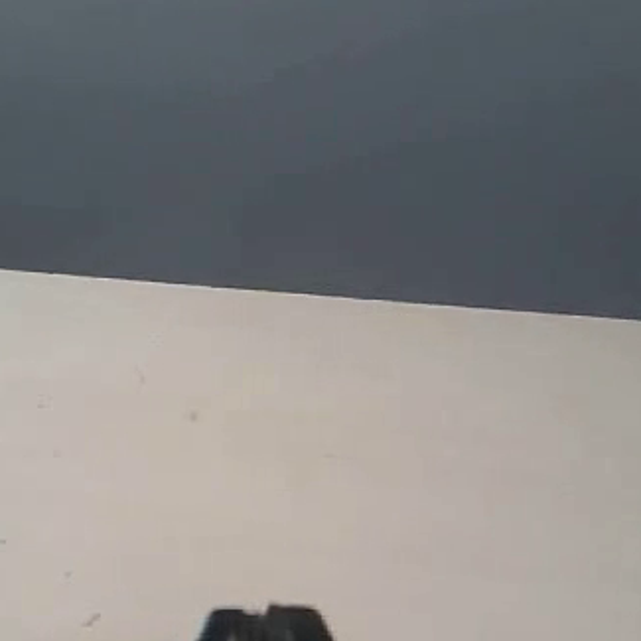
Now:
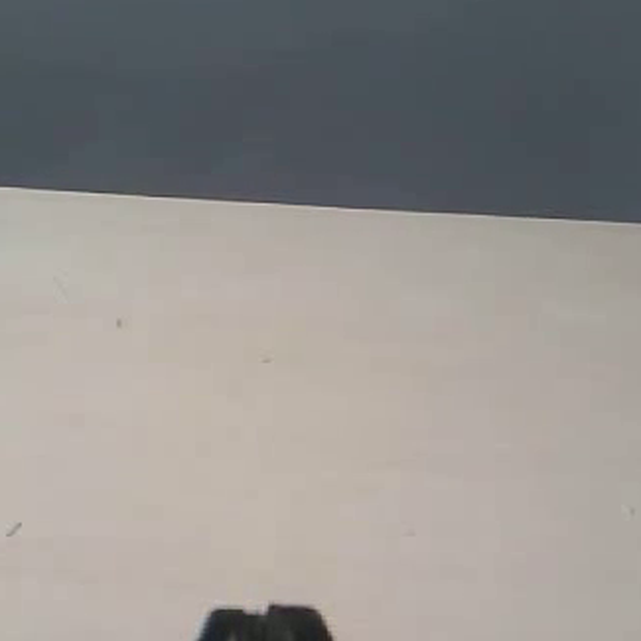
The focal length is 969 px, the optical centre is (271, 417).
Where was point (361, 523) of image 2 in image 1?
[416, 627]
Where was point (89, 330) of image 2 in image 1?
[164, 423]
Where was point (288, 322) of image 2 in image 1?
[351, 419]
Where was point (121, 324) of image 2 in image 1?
[193, 418]
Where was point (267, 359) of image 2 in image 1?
[329, 457]
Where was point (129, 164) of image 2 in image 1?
[201, 247]
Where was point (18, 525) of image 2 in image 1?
[95, 617]
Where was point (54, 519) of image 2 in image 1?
[128, 612]
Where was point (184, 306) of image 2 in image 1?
[252, 401]
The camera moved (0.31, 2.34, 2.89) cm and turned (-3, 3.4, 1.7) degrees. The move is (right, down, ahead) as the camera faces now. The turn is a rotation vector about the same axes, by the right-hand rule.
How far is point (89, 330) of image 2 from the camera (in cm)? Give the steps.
Match in image 1: (164, 423)
Lens distortion: small
With the camera's turn undone = (164, 423) rotated by (3, -3.4, -1.7) degrees = (105, 376)
Shift in y = 376 - 330 = 46 px
Pixels from centre = 376 - 417 = -41 px
Depth = (focal length * move down - pixels from centre * move ahead) / shift = (969 * 2.34 - (-41) * 2.89) / 46 = (2267.46 - (-118.49)) / 46 = 2385.95 / 46 = 51.9 cm
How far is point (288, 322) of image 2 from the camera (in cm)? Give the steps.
Match in image 1: (351, 419)
Lens distortion: small
With the camera's turn undone = (351, 419) rotated by (3, -3.4, -1.7) degrees = (293, 367)
Shift in y = 367 - 322 = 45 px
Pixels from centre = 367 - 417 = -50 px
Depth = (focal length * move down - pixels from centre * move ahead) / shift = (969 * 2.34 - (-50) * 2.89) / 45 = (2267.46 - (-144.5)) / 45 = 2411.96 / 45 = 53.6 cm
